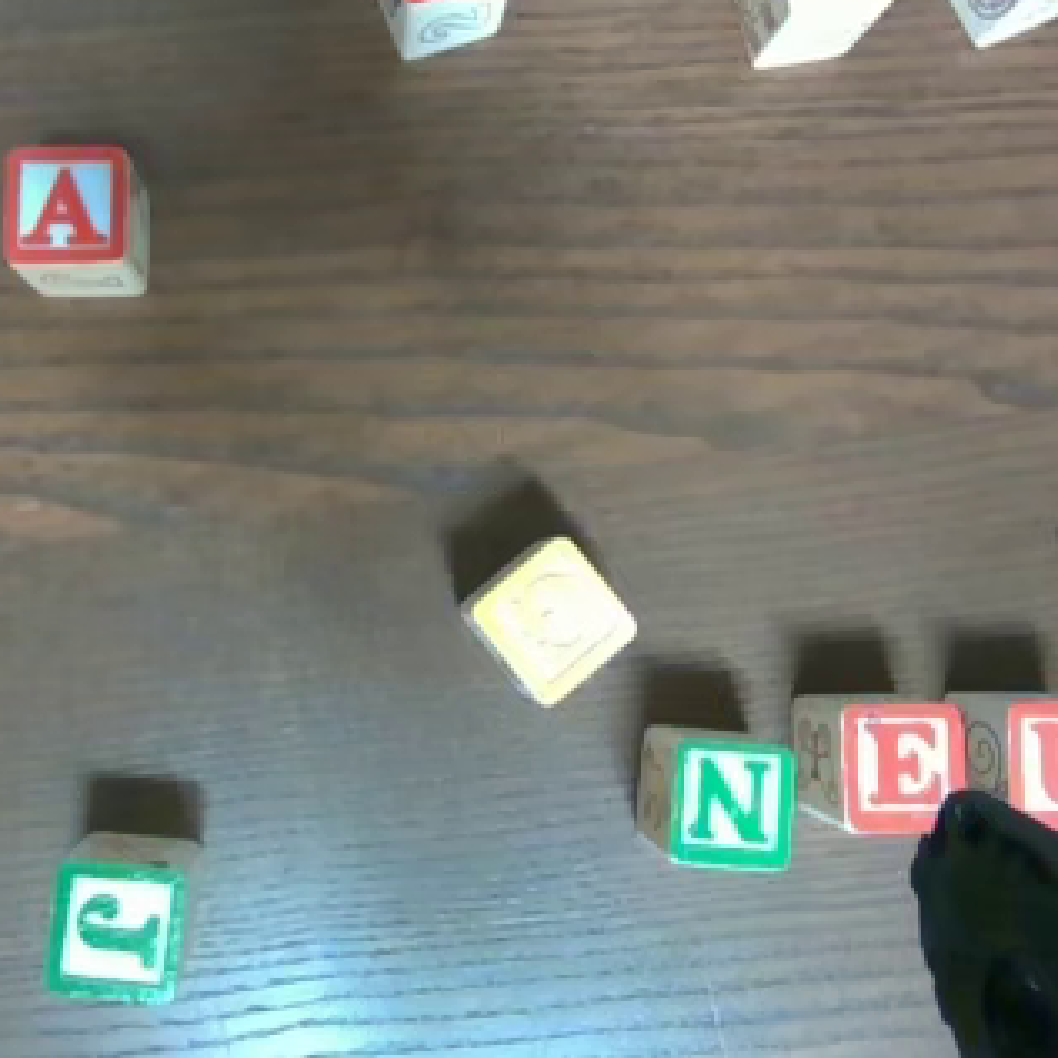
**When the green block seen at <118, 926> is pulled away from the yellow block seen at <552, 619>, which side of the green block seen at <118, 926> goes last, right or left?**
Right

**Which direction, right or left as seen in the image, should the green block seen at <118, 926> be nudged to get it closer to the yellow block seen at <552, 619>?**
Right

